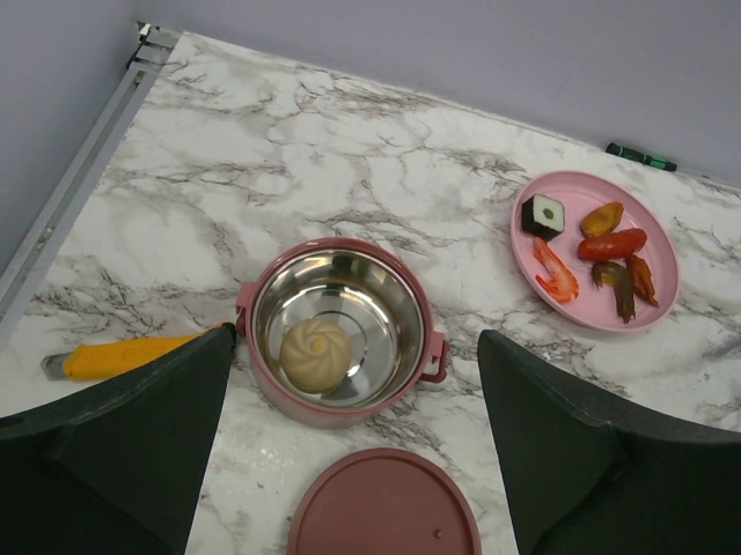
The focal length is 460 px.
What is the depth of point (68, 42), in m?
0.434
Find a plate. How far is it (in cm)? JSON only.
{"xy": [582, 193], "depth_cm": 54.1}
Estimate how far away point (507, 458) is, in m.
0.118
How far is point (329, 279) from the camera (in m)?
0.401
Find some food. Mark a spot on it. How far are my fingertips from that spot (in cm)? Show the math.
Where the fingertips would meet: at (353, 340), depth ~ 14.9 cm
Food: at (544, 214), depth ~ 48.6 cm
Forward = object depth - fingertip depth = 48.6 - 14.9 = 33.7 cm
Right of the fingertips ~ 19.0 cm
Down from the fingertips ~ -9.2 cm
Straight-line distance = sqrt(forward**2 + right**2 + down**2) = sqrt(33.7**2 + 19.0**2 + (-9.2)**2) = 39.8 cm
